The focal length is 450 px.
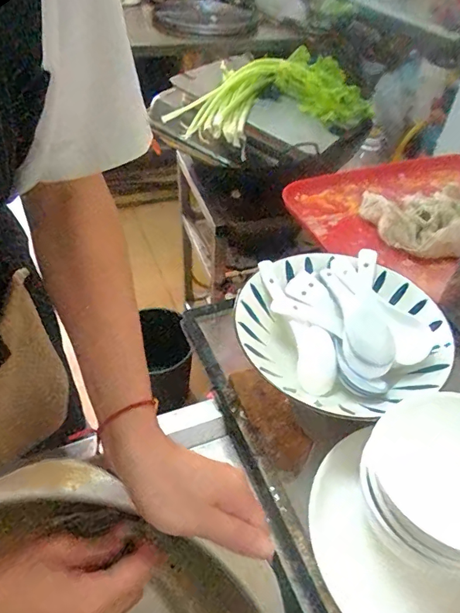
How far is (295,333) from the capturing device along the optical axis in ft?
1.43

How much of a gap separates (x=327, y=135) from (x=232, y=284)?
0.38 m

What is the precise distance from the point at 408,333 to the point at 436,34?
5.215 ft

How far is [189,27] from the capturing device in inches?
88.65

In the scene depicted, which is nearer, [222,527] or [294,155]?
[222,527]

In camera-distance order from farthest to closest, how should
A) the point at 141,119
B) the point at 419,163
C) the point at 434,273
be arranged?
the point at 419,163, the point at 434,273, the point at 141,119

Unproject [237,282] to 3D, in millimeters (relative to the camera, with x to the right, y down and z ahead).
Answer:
(17, -54, 1028)

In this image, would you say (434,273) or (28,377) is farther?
(434,273)

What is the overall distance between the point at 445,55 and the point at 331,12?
83.8cm

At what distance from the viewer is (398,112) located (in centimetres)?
200.3

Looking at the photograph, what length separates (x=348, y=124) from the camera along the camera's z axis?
97.6 cm

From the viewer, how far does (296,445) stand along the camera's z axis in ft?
1.36

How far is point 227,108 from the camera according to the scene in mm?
857

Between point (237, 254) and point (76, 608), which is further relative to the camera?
point (237, 254)

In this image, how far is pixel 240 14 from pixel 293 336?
2244 mm

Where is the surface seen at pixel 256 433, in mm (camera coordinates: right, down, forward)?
(25, 120, 424)

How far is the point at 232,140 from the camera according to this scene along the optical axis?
0.81 meters

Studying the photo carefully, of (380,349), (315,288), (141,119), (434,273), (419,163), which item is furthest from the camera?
(419,163)

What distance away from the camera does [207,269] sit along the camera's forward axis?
1.06 metres

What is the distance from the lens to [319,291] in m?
0.46

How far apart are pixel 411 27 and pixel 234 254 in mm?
1397

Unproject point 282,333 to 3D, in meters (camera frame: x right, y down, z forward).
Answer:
(0.052, 0.027, 0.444)

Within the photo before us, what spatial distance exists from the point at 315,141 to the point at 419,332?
20.94 inches
